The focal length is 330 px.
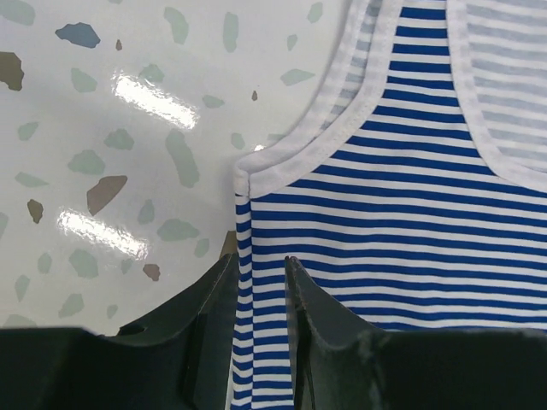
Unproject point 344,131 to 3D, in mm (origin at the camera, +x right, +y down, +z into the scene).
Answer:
(38, -44, 190)

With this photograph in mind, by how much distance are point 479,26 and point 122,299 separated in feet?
0.847

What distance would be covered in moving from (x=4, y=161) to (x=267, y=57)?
14.6cm

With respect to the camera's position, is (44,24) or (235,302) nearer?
(235,302)

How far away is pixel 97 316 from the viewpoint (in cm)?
18.7

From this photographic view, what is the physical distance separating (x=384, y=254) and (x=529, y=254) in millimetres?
103

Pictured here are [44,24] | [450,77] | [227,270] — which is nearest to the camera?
[227,270]

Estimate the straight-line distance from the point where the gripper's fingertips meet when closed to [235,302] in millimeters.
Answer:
21

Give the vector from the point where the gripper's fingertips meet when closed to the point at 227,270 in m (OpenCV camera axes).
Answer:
(-0.010, -0.002, -0.028)

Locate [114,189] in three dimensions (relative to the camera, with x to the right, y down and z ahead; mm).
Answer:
(-88, -10, 178)

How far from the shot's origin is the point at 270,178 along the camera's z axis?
188 mm

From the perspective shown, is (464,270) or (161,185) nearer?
(161,185)

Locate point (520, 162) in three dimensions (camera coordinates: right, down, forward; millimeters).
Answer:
(153, -29, 209)

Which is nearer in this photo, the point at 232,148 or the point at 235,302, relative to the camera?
the point at 235,302

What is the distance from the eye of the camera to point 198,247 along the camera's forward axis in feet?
0.621

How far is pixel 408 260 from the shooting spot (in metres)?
0.208

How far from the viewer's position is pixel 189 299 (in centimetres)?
9.3

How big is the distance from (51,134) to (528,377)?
0.670 ft

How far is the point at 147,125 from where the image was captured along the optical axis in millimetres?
175

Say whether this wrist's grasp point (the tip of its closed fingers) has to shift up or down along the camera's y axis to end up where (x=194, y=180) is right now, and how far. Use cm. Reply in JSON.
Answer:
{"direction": "up", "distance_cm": 3.9}

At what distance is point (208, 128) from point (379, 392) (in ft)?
0.549

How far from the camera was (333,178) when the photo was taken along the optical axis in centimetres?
19.3

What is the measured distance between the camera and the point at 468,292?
0.218 meters

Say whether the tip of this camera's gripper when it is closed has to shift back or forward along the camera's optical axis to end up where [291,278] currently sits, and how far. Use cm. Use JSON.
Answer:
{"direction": "back", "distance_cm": 3.4}

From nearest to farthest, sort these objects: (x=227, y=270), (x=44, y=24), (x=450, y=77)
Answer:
(x=227, y=270) < (x=44, y=24) < (x=450, y=77)

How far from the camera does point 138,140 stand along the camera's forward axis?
0.176 metres

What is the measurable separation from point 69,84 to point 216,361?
156 millimetres
